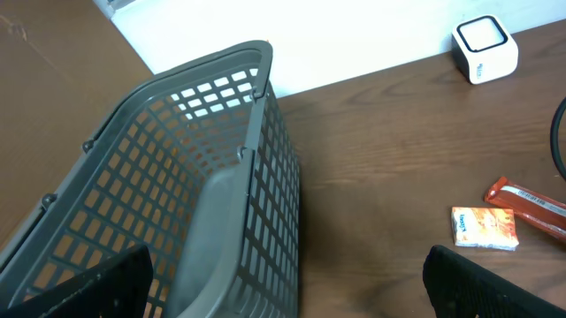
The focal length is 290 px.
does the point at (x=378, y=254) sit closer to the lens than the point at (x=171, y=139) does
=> yes
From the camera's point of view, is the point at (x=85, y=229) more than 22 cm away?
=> yes
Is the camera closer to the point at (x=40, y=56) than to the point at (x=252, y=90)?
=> no
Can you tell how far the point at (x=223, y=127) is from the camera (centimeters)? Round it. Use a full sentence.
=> The camera sees the point at (x=223, y=127) at a depth of 57 cm.
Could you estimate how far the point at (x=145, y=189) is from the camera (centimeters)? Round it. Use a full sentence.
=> The estimated depth of the point at (x=145, y=189) from the camera is 50 cm.
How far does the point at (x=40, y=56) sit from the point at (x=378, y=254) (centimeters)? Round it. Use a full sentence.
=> The straight-line distance between the point at (x=378, y=254) and the point at (x=40, y=56) is 69 cm.
